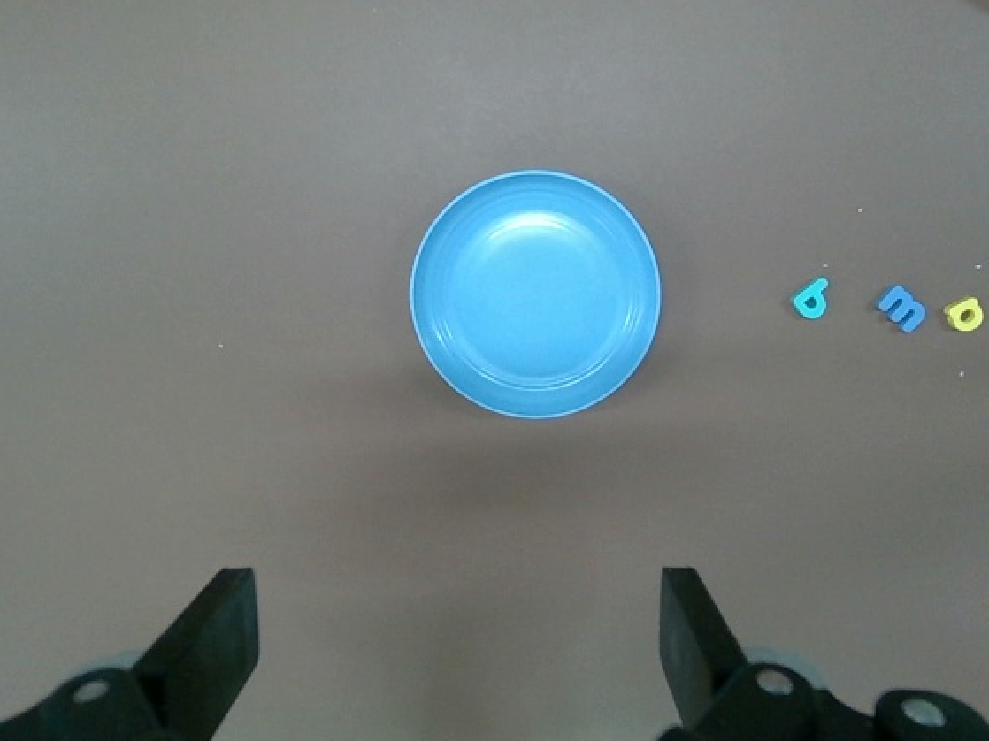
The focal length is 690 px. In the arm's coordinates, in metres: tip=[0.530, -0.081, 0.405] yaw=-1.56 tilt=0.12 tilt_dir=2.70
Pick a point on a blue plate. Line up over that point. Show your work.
Blue plate: at (536, 276)
Where the gripper would land: (517, 304)
Error right in the picture ≈ 0.016 m
Error up in the picture ≈ 0.022 m
Picture right, in the arm's axes = (cos(yaw), sin(yaw)) = (cos(-1.56), sin(-1.56)) = (0.011, -1.000)
Picture up, in the arm's axes = (-sin(yaw), cos(yaw)) = (1.000, 0.011)
Move = error right · picture right + error up · picture up = 0.016 · (0.011, -1.000) + 0.022 · (1.000, 0.011) = (0.022, -0.016) m
Goal = tip + move = (0.530, -0.081) + (0.022, -0.016) = (0.552, -0.097) m
Distance to move = √(0.022² + (-0.016)²) = 0.027 m
Lined up before the move (within 0.02 m)? 0.027 ≥ 0.02, so no
